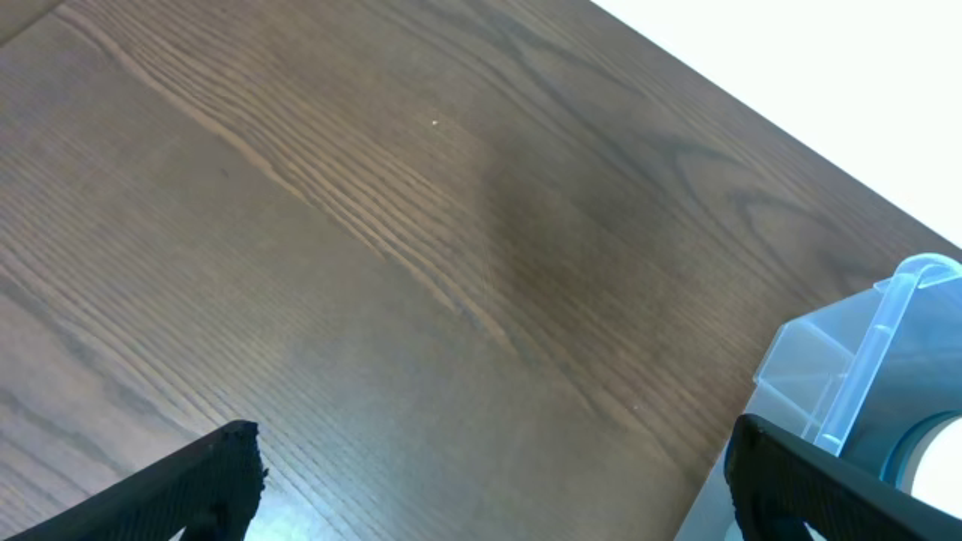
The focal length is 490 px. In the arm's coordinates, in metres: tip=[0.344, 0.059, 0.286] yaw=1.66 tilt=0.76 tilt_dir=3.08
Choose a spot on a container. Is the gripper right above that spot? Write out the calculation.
Container: at (860, 370)
Where the gripper would land: (424, 424)
Gap right in the picture: about 0.249 m
Gap up in the picture: about 0.035 m
Picture right, in the arm's axes = (cos(yaw), sin(yaw)) = (cos(1.66), sin(1.66)) = (-0.089, 0.996)
Picture up, in the arm's axes = (-sin(yaw), cos(yaw)) = (-0.996, -0.089)
Move = gap right * picture right + gap up * picture up = 0.249 * (-0.089, 0.996) + 0.035 * (-0.996, -0.089) = (-0.057, 0.245) m
New position = tip + move = (0.344, 0.059) + (-0.057, 0.245) = (0.287, 0.304) m
Length of the move = sqrt((-0.057)^2 + 0.245^2) = 0.252 m
Lined up (within 0.02 m)? 0.252 >= 0.02, so no
